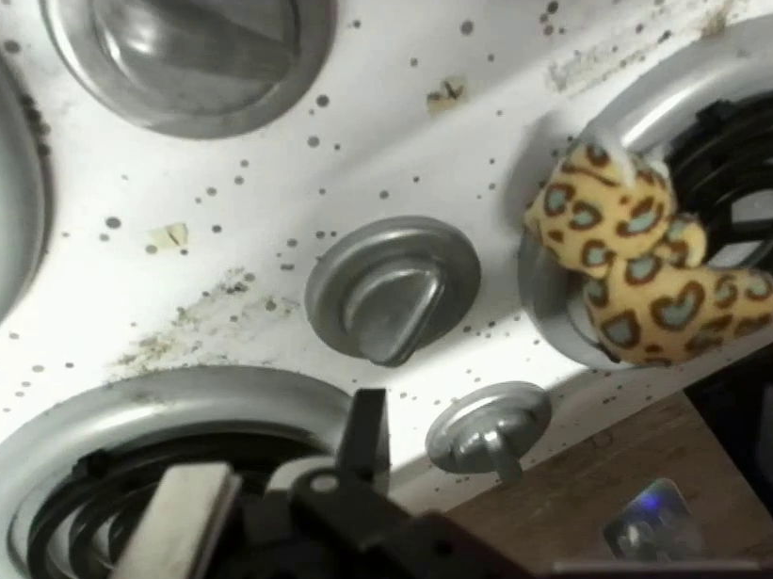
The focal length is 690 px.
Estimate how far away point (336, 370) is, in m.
0.227
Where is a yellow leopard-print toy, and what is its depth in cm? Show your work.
Location: (671, 306)
Opposite edges: (551, 174), (720, 345)
Apparent span = √((720 − 551)² + (345 − 174)²) = 240 px
True span ≈ 5.9 cm
Depth = focal length × true span / apparent span = 690 × 5.9 / 240 = 17.0 cm
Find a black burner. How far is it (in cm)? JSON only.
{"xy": [726, 167], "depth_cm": 18.9}
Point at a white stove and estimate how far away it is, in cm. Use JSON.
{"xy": [411, 110], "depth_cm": 16.8}
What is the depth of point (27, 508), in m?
0.210
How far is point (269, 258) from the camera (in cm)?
18.6
